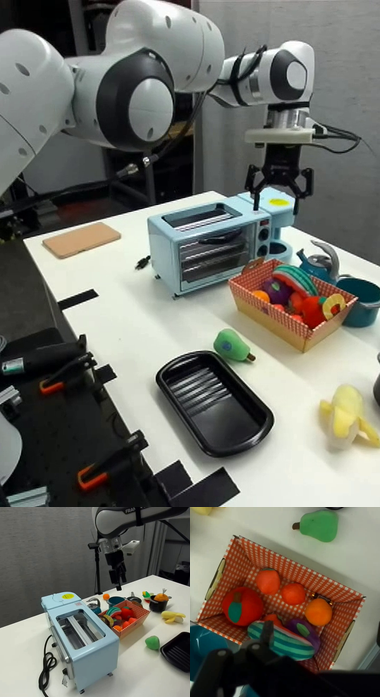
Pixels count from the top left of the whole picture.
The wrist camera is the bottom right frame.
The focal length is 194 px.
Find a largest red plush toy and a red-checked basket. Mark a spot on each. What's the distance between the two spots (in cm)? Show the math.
Largest red plush toy: pixel (251, 605), depth: about 37.2 cm
Red-checked basket: pixel (287, 563), depth: about 35.8 cm
Gap across the image: about 10.4 cm
Depth gap = 37.2 - 35.8 = 1.4 cm
Total distance = sqrt(gap across the image^2 + depth gap^2) = sqrt(10.4^2 + 1.4^2) = 10.5 cm
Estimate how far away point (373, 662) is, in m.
0.408
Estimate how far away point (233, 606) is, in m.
0.362
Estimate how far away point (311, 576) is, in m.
0.362
